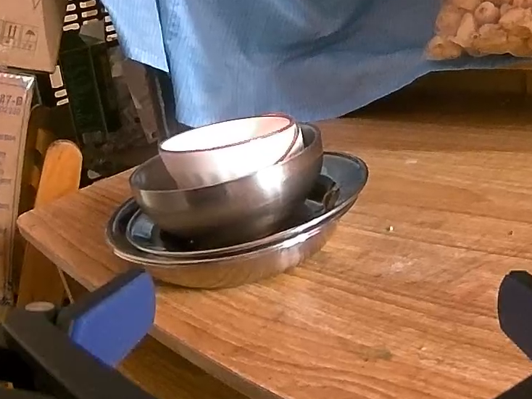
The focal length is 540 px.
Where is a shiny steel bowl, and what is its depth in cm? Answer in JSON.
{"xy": [245, 209], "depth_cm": 28.7}
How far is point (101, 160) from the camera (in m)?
0.763
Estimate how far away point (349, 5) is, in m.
0.604
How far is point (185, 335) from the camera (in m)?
0.249
